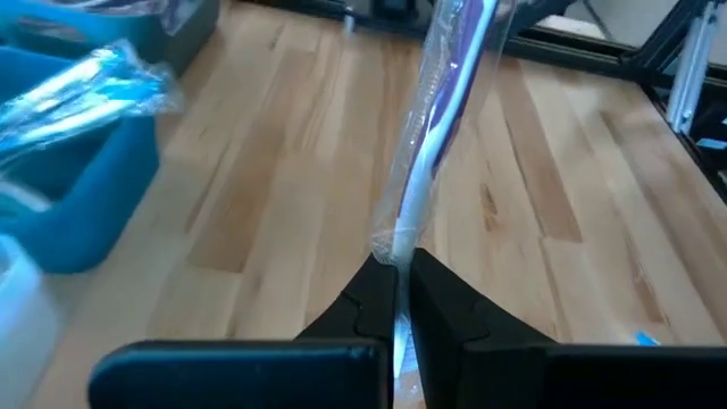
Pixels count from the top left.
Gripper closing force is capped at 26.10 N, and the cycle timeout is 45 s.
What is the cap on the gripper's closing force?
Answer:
26.10 N
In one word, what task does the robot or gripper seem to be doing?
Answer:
Sorting
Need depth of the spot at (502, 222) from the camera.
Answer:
It's about 12.1in away.
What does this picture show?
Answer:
A black gripper holds a long, thin blue, white and purple item in clear plastic wrapping above a wooden tabletop.
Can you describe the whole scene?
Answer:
A black two-fingered gripper holds a slim item in clear plastic over a light wooden surface. Blue bins with shiny plastic-wrapped contents stand on the left. Dark metal framing runs along the far edge and the right side.
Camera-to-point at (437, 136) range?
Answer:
Its depth is about 4.0in.
